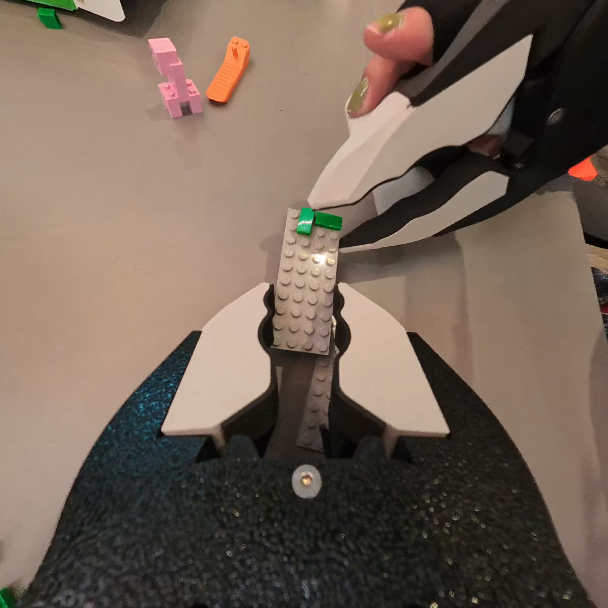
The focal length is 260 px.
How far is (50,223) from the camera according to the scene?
14.7 cm

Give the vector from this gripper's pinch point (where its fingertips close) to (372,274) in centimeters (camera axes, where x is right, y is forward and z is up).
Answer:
(4.7, 3.3, 1.2)

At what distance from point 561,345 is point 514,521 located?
0.20m

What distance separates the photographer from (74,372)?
0.12 meters

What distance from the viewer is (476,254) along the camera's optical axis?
7.96 inches

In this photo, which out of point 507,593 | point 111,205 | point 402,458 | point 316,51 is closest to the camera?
point 507,593

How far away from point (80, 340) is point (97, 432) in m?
0.05

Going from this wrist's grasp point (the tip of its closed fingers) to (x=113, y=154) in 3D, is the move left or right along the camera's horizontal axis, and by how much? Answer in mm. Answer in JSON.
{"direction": "left", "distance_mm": 127}

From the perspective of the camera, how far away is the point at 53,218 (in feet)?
0.49

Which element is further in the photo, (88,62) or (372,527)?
(88,62)

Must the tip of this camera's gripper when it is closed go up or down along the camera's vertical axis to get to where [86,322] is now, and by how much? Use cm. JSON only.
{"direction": "down", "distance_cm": 1.9}

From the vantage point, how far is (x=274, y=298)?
0.13 metres

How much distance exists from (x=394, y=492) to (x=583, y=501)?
0.20m

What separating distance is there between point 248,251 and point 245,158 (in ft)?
0.26

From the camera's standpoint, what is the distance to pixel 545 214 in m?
0.23

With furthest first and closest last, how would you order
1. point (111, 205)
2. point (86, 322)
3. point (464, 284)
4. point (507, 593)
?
point (464, 284) > point (111, 205) > point (86, 322) > point (507, 593)

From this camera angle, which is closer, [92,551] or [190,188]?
[92,551]

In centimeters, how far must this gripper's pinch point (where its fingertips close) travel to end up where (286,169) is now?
10.7

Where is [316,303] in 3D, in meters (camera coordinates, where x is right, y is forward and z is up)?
(0.007, 0.137, 0.000)

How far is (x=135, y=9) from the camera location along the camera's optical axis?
22.2cm

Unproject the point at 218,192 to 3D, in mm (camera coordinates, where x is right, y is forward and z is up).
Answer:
(-59, 176, 77)

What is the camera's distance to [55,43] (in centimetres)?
19.2

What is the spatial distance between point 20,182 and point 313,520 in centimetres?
23.0

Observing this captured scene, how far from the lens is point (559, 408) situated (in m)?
0.17

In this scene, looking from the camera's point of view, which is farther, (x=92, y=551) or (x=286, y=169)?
(x=286, y=169)

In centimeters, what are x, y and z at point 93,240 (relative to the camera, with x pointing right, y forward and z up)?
(-12.2, 14.9, 3.7)

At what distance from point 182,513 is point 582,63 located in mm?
179
